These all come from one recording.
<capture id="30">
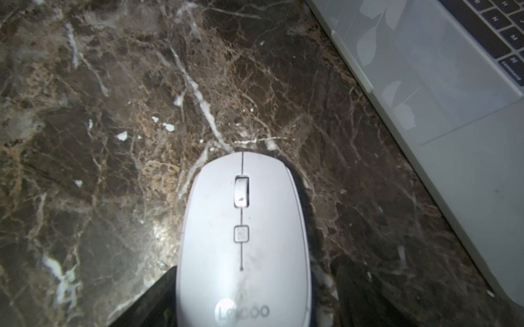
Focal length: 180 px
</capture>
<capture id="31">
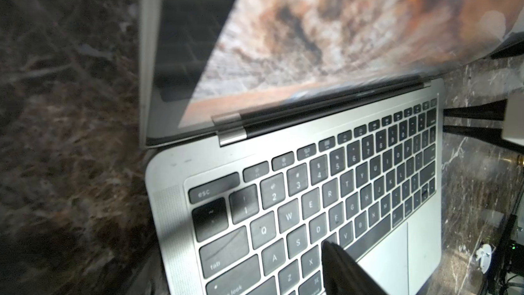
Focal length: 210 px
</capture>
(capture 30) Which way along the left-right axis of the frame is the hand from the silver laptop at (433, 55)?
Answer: left
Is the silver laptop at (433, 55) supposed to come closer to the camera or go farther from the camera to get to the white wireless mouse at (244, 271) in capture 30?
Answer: closer
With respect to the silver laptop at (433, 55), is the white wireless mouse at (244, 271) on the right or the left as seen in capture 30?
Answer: left
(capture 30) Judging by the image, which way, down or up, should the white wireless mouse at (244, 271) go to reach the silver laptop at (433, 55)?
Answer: up
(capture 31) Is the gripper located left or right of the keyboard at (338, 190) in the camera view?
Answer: left
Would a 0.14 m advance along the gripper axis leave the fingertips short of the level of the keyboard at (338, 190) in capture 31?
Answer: no
